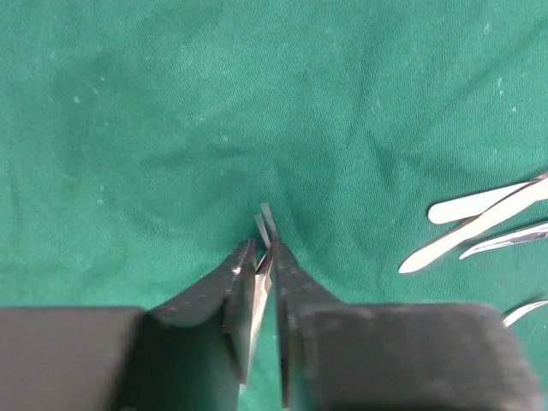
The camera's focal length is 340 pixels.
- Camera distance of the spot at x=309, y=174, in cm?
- The depth is 13.8 cm.
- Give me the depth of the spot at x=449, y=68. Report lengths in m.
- 0.118 m.
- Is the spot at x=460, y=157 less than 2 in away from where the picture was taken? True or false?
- false
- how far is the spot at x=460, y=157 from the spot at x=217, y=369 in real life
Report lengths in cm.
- Around 11.8 cm, point to point.
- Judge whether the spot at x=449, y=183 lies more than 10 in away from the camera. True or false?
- false
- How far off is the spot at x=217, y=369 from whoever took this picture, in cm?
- About 6.9 cm.
